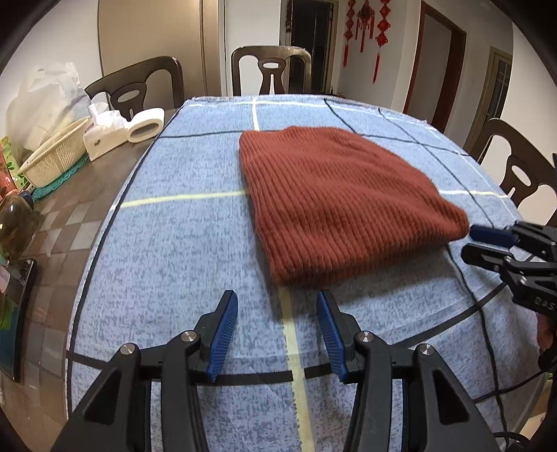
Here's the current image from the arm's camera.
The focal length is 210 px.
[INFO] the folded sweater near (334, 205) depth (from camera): 13 cm
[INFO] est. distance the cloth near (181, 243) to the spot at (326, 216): 11 cm
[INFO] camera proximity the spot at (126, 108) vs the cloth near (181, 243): The cloth near (181, 243)
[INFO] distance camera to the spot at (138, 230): 16 cm
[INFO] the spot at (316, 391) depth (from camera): 9 cm
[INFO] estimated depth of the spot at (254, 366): 10 cm
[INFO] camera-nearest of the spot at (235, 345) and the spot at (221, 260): The spot at (235, 345)
